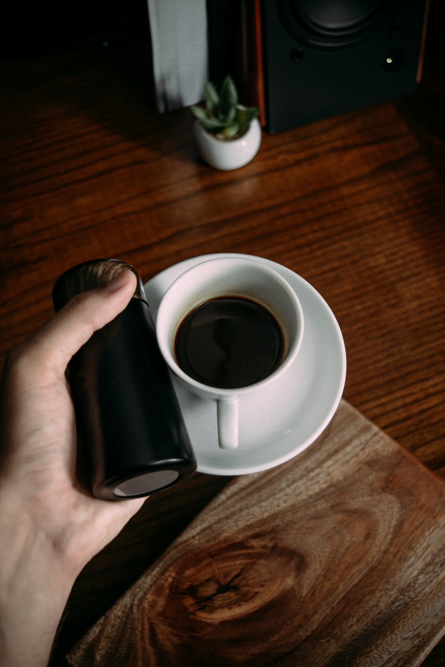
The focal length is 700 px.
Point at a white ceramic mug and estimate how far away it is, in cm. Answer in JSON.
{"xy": [221, 287], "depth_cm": 45.8}
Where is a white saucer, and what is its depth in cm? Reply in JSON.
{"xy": [280, 411], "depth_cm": 44.9}
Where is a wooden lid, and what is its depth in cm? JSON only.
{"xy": [91, 279], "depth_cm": 43.1}
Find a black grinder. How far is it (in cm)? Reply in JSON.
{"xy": [125, 395], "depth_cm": 38.9}
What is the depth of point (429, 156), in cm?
58.9
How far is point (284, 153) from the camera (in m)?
0.589
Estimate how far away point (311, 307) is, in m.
0.472
